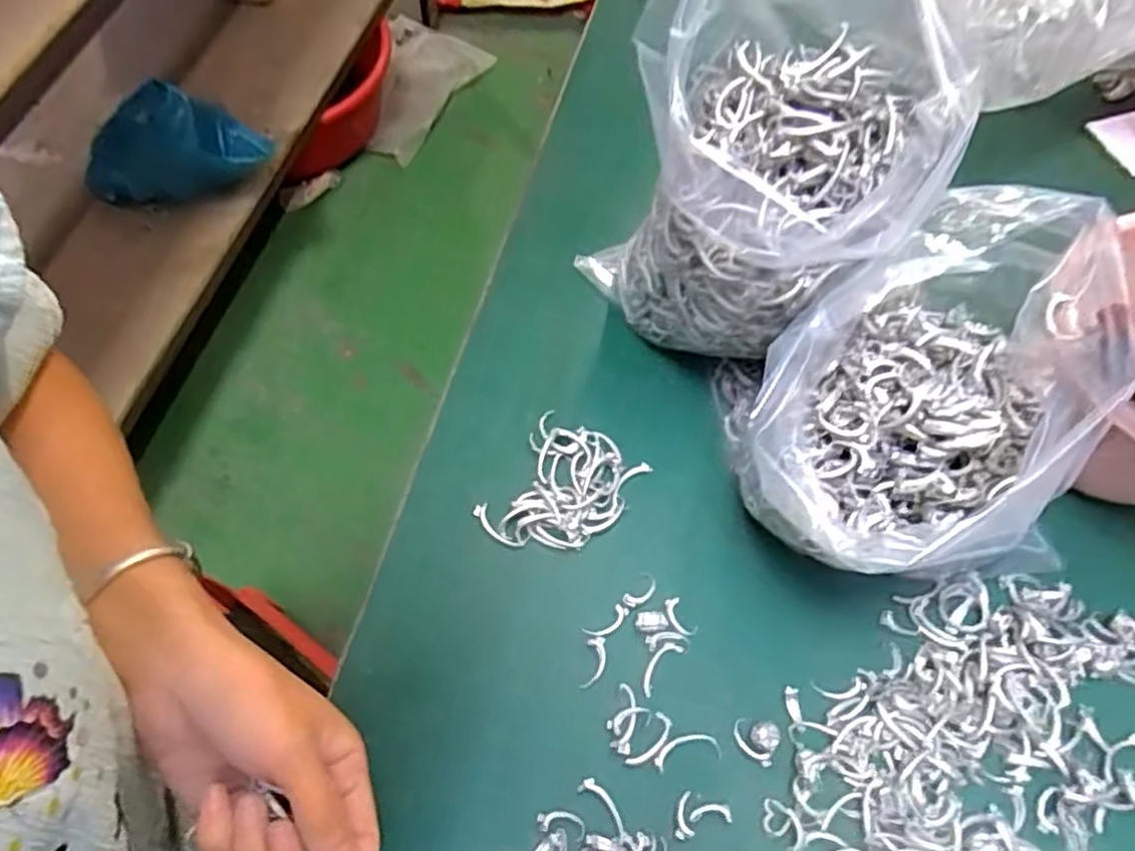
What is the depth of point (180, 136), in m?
1.058
